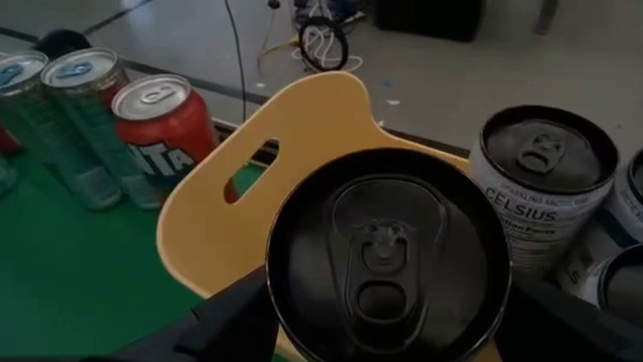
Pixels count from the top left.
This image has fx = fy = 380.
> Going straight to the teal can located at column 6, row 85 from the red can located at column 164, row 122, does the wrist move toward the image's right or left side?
left
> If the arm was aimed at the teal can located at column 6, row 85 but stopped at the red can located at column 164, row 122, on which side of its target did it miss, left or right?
right
